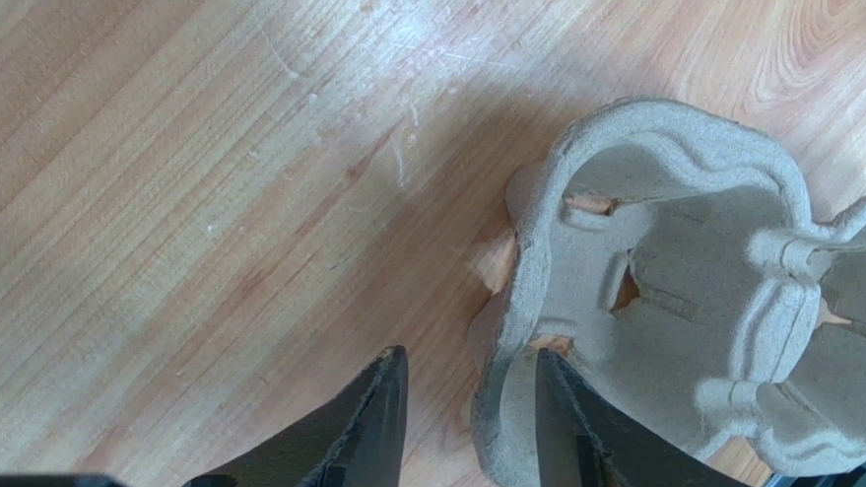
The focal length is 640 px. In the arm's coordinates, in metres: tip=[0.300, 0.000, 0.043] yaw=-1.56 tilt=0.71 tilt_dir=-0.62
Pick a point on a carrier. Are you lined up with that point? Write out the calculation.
Carrier: pixel (710, 313)
Where the gripper would land if lowered straight down: (413, 317)
Offset right in the picture: about 0.077 m
Offset up in the picture: about 0.001 m
Picture right, in the arm's axes = (cos(yaw), sin(yaw)) = (cos(-1.56), sin(-1.56)) = (0.011, -1.000)
Picture up, in the arm's axes = (-sin(yaw), cos(yaw)) = (1.000, 0.011)
Move = offset right * picture right + offset up * picture up = 0.077 * (0.011, -1.000) + 0.001 * (1.000, 0.011) = (0.002, -0.077) m
Goal = tip + move = (0.300, 0.000) + (0.002, -0.077) = (0.302, -0.077) m
Length of the move = sqrt(0.002^2 + (-0.077)^2) = 0.077 m
Lined up (within 0.02 m)? 0.077 >= 0.02, so no
